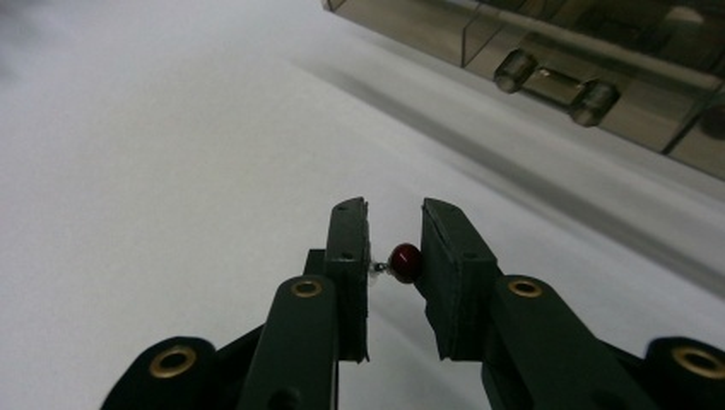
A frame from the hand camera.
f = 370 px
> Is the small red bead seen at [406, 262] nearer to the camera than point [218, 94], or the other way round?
the small red bead seen at [406, 262]
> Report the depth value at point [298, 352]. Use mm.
54 mm
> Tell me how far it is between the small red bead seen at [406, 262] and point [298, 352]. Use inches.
2 in
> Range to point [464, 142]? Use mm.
164 mm
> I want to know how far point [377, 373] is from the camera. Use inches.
5 in
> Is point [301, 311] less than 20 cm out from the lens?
yes
